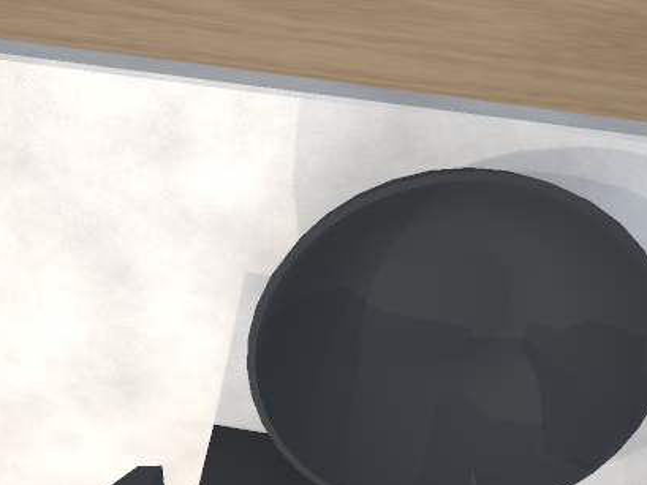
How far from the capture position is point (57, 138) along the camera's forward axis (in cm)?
25.8

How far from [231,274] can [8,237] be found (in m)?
0.093

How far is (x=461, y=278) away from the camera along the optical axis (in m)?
0.277

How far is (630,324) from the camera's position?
25.0 cm

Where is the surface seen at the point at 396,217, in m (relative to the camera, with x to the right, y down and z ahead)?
(0.028, -0.010, 0.259)

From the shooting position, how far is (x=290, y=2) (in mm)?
895

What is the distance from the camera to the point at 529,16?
0.898 metres

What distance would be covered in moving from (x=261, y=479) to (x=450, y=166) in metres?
0.156

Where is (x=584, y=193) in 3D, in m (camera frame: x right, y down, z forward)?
(0.103, -0.019, 0.264)

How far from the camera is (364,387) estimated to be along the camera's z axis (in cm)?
29.3

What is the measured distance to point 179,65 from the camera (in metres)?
0.266

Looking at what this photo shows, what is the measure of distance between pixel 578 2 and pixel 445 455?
78.2cm

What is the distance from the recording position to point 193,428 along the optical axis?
0.318 meters

